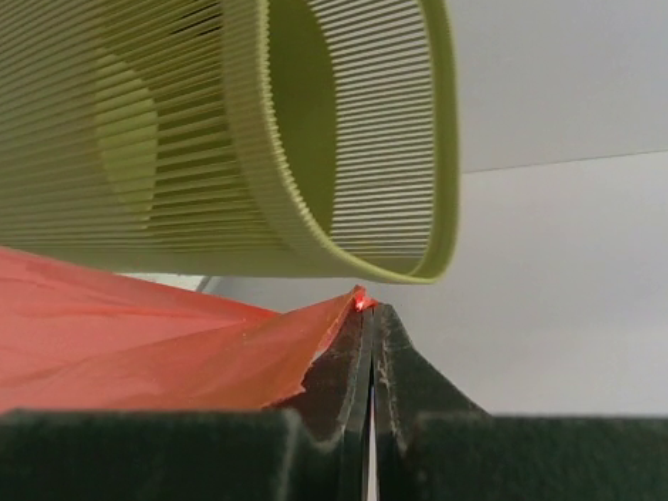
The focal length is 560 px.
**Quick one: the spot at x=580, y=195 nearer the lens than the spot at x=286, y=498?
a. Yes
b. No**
b. No

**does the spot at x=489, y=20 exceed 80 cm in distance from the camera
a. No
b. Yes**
a. No

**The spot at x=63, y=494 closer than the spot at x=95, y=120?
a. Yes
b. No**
a. Yes

